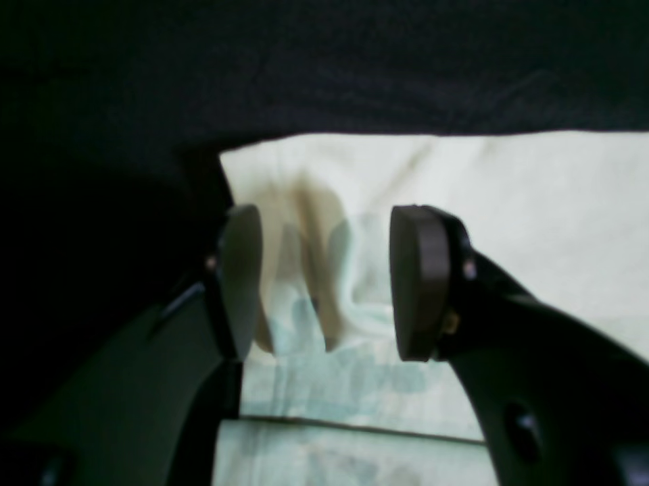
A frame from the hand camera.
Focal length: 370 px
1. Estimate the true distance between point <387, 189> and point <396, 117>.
2.9 cm
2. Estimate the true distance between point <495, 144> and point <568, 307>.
7.3 cm
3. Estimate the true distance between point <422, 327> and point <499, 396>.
2.3 cm
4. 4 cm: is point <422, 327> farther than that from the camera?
yes
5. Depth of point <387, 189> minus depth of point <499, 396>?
7.6 cm
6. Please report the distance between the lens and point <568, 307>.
14.7 cm
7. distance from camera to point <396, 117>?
14.4 cm
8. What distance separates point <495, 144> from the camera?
14.0 cm
